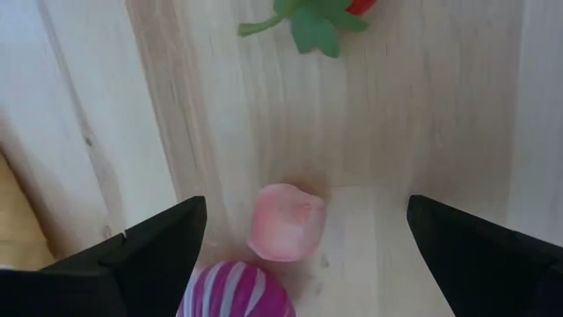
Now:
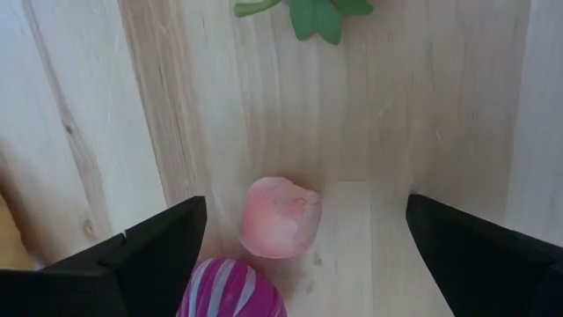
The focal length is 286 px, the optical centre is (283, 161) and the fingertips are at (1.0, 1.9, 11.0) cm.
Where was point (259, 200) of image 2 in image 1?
[267, 206]
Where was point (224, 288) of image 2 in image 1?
[235, 290]
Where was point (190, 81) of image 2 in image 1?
[200, 94]
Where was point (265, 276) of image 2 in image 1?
[275, 279]
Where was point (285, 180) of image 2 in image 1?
[291, 187]
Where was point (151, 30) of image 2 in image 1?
[162, 47]
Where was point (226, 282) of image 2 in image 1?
[237, 284]
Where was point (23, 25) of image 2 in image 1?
[43, 39]
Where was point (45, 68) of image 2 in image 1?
[67, 86]
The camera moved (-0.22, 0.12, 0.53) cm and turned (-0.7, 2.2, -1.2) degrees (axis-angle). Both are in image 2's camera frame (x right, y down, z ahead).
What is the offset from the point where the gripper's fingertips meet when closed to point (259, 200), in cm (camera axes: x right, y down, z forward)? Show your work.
Same point in image 1: (267, 206)
Lens distortion: small
Corrected for the turn = (267, 206) rotated by (0.7, -2.2, 1.2) degrees = (255, 202)
Parallax in x = 255 − 259 = -4 px, too small to triangulate
Depth ≈ 10.5 cm
Right of the camera = (x − centre x) × depth ÷ focal length = (259 − 283) × 10.5 ÷ 286 = -0.9 cm
Down from the camera = (y − centre y) × depth ÷ focal length = (200 − 161) × 10.5 ÷ 286 = 1.4 cm
From the fingertips = (right, down, depth) − fingertips = (-0.9, 1.4, 10.5) − (1.0, 1.9, 11.0) = (-1.9, -0.5, -0.5) cm
If I closed now, would that point be between the fingertips? yes
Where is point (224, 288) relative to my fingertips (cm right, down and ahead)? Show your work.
Same point in image 1: (235, 290)
Lens distortion: small
Corrected for the turn = (235, 290) rotated by (0.7, -2.2, 1.2) degrees = (221, 286)
Parallax in x = 221 − 224 = -3 px, too small to triangulate
Depth ≈ 10.8 cm
Right of the camera = (x − centre x) × depth ÷ focal length = (224 − 283) × 10.8 ÷ 286 = -2.2 cm
Down from the camera = (y − centre y) × depth ÷ focal length = (288 − 161) × 10.8 ÷ 286 = 4.8 cm
From the fingertips = (right, down, depth) − fingertips = (-2.2, 4.8, 10.8) − (1.0, 1.9, 11.0) = (-3.2, 2.9, -0.2) cm
If I closed now, would that point be between the fingertips? no
